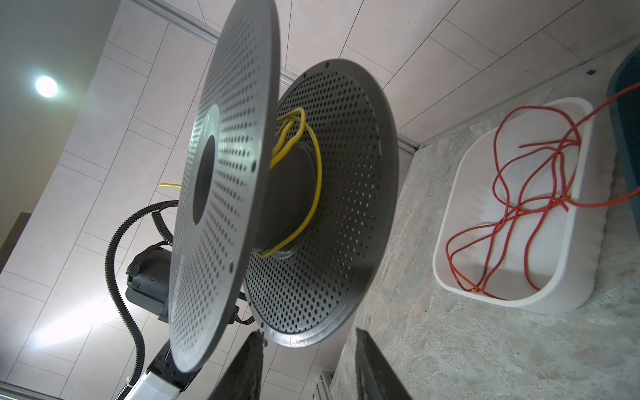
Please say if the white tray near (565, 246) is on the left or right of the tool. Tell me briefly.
Right for the white tray.
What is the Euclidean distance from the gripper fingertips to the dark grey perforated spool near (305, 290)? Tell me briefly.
4.6cm in a straight line.
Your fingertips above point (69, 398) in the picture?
Yes.
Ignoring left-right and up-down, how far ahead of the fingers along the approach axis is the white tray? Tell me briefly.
11.3cm or so.
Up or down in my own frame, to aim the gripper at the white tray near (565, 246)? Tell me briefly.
It's down.
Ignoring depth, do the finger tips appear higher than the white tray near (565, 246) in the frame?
No.
